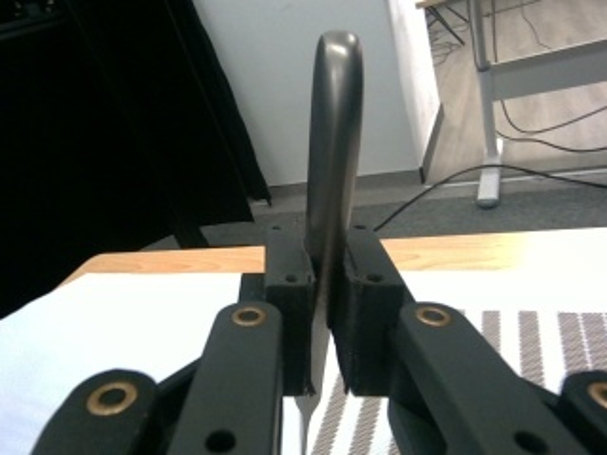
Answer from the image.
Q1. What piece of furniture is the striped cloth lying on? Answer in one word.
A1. Table

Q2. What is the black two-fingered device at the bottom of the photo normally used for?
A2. It is normally used for gripping and holding objects.

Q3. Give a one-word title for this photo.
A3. Gripping

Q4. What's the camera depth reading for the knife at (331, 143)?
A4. 3.0 in.

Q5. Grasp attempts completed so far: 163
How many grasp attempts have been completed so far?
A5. So far, 163 grasp attempts have been completed.

